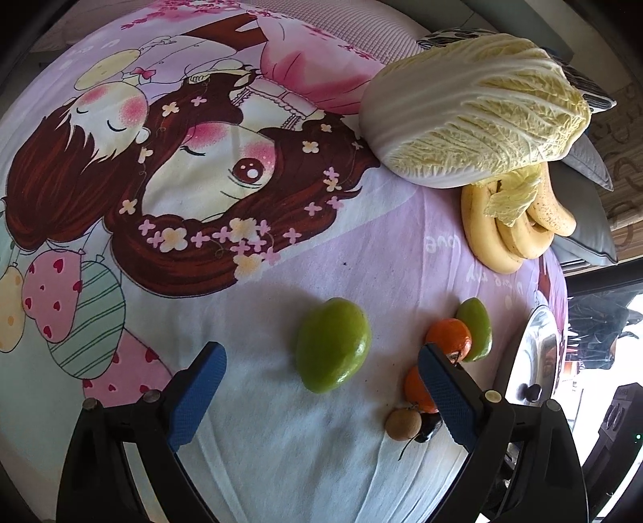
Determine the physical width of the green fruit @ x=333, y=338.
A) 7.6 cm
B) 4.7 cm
B)

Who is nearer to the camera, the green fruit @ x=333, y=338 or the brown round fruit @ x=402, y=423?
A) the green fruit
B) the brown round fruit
A)

